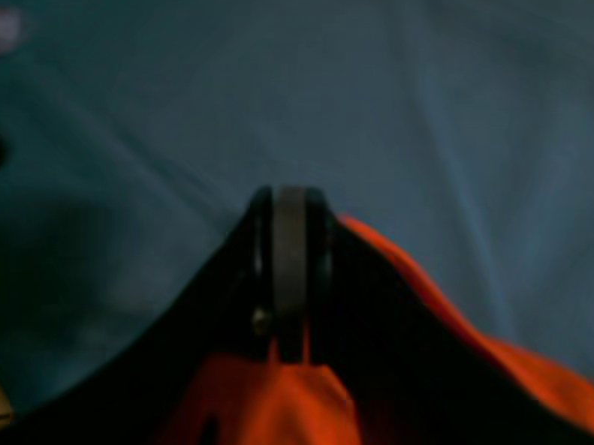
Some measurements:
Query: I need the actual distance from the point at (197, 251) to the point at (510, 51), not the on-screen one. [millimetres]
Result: The point at (197, 251) and the point at (510, 51) are 236 millimetres apart.
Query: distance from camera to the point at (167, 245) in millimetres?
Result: The photo places the point at (167, 245) at a depth of 267 millimetres.
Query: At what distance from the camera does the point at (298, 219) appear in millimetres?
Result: The z-distance from the camera to the point at (298, 219) is 95 millimetres.
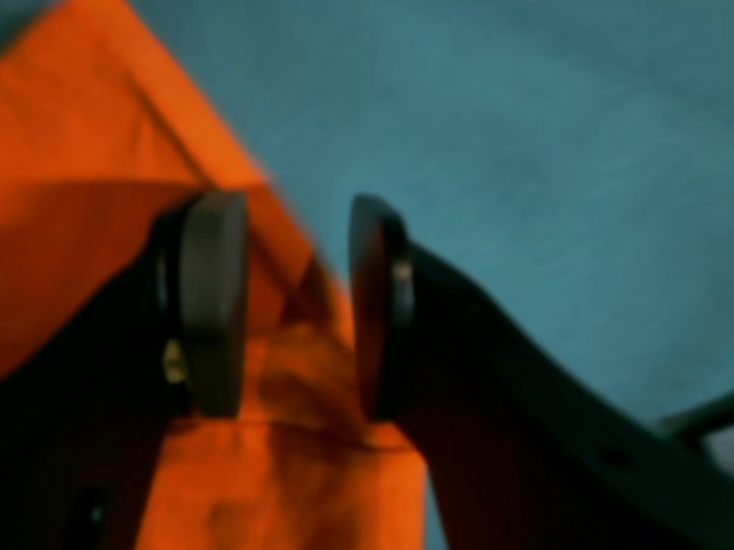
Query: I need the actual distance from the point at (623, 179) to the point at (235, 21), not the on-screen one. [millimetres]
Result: The point at (623, 179) and the point at (235, 21) are 117 millimetres apart.
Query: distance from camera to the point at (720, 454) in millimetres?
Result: The photo places the point at (720, 454) at a depth of 155 millimetres.
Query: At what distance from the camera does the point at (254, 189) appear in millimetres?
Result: The z-distance from the camera to the point at (254, 189) is 141 millimetres.
